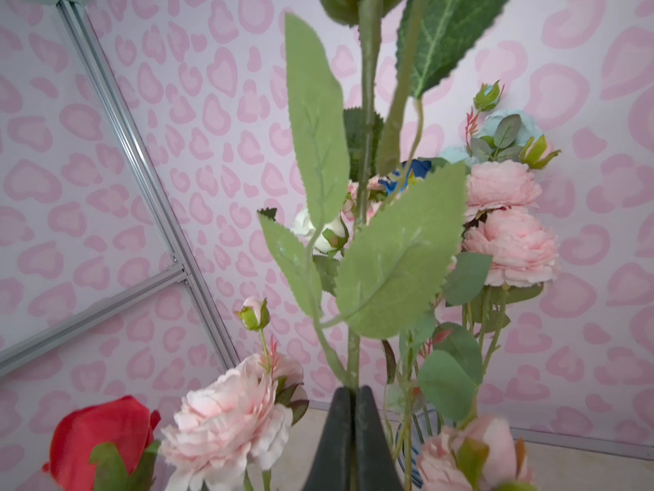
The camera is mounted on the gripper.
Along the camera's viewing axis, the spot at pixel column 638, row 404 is 37.9 centimeters out.
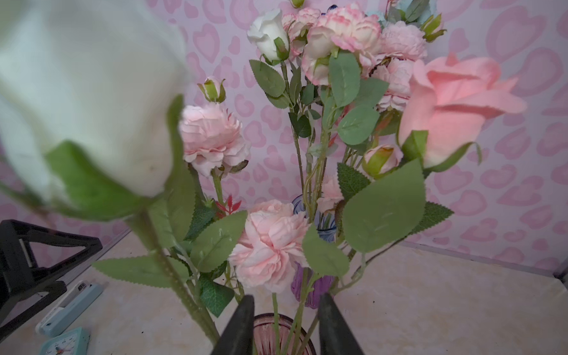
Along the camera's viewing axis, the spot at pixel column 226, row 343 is 6.5 centimeters out.
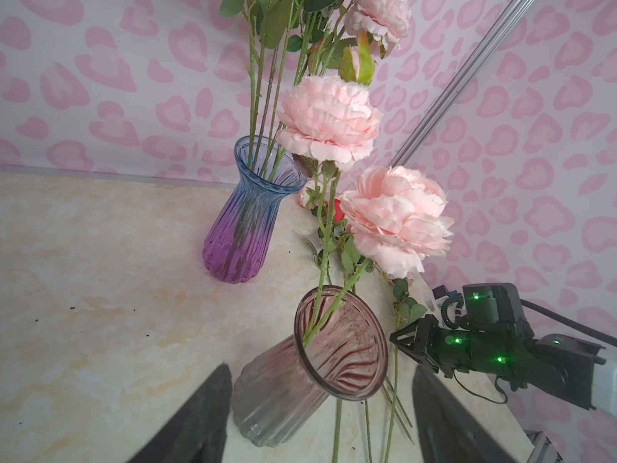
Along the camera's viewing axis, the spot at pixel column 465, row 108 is 68.9 centimeters out.
